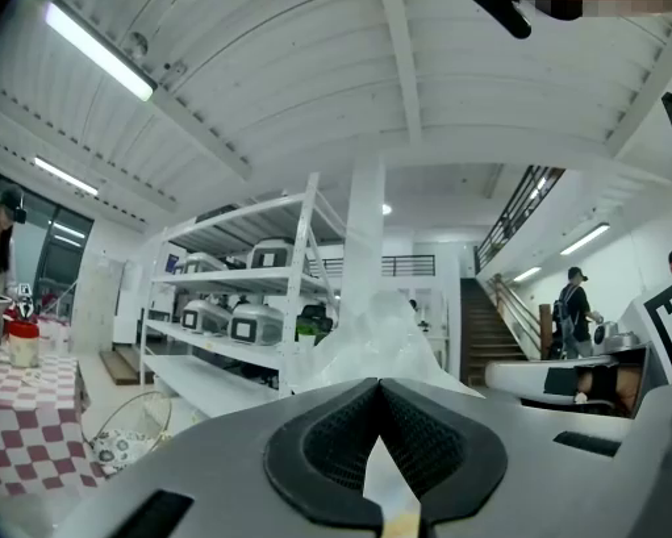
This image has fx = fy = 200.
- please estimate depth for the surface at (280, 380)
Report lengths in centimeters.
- about 79.1 cm
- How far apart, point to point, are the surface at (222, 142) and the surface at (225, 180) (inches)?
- about 27.0 in
